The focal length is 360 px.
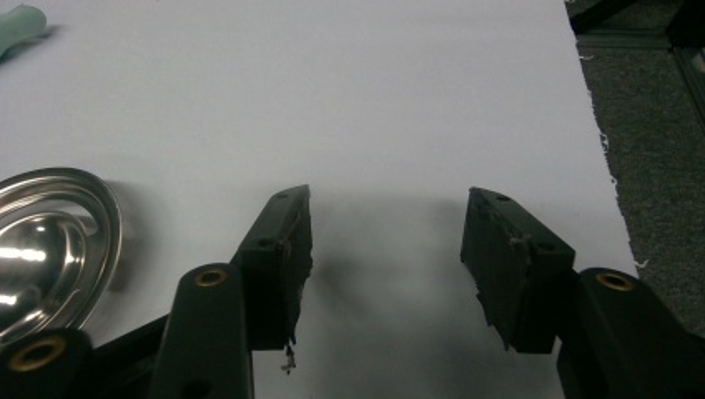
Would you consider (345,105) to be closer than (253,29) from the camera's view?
Yes

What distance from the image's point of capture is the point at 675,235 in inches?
30.22

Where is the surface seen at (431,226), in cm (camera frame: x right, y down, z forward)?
(2.7, 0.9, 12.0)

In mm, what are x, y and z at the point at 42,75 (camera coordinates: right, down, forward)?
(-155, -63, 180)

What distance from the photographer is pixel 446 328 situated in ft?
0.340

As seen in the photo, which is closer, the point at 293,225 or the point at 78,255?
the point at 293,225

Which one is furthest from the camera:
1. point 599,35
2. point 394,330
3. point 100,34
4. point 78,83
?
point 599,35

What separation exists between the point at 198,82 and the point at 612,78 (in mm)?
1206

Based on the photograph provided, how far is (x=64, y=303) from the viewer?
0.338 ft

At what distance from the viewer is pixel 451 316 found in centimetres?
10.5

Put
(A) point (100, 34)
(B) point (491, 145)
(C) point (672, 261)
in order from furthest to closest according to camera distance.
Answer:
(C) point (672, 261) → (A) point (100, 34) → (B) point (491, 145)

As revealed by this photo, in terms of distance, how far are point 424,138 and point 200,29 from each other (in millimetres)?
136

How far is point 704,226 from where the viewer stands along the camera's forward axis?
772 mm

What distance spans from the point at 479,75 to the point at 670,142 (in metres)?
1.048

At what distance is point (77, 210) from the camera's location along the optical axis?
0.399ft

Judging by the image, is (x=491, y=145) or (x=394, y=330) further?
(x=491, y=145)

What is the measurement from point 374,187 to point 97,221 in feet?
0.300

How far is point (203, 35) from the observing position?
18.5 centimetres

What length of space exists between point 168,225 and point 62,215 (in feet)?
0.105

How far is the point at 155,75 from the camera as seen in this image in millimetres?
172

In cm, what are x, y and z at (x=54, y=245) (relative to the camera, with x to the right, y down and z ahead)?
(-9.2, 1.4, 11.1)

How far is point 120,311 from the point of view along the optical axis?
0.113m
